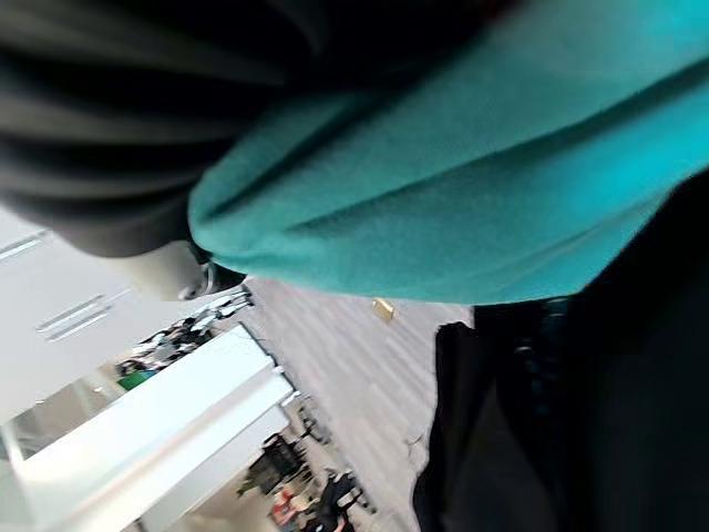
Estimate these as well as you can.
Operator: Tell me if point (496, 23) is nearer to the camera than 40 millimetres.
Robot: No.
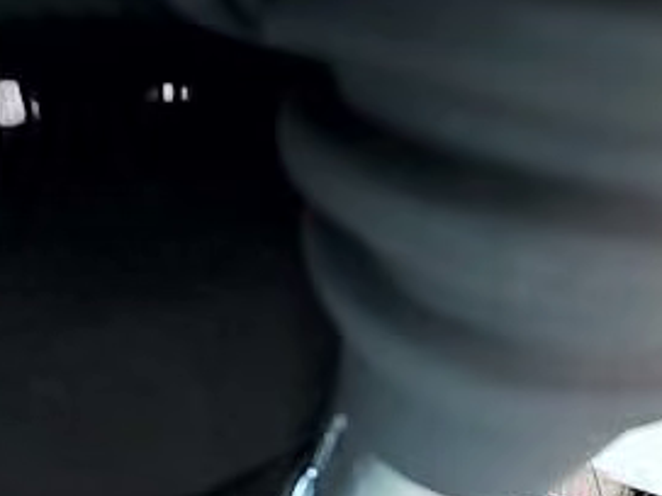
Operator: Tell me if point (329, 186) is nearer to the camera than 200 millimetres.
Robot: Yes.
